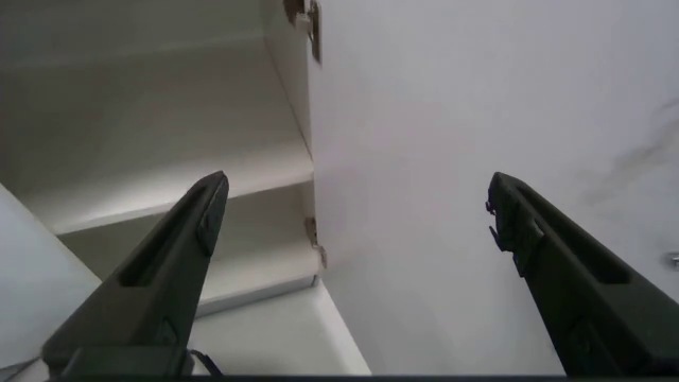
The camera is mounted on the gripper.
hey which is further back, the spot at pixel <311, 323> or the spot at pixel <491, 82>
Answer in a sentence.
My answer is the spot at pixel <311, 323>.

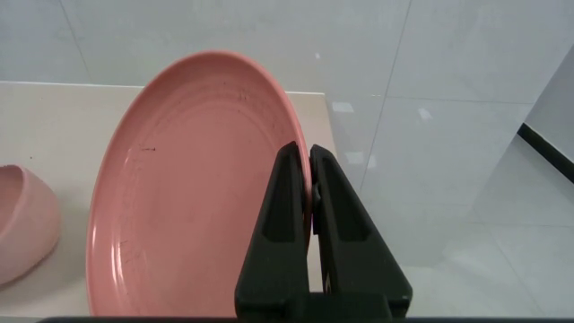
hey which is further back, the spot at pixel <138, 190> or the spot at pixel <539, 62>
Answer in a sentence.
My answer is the spot at pixel <539, 62>.

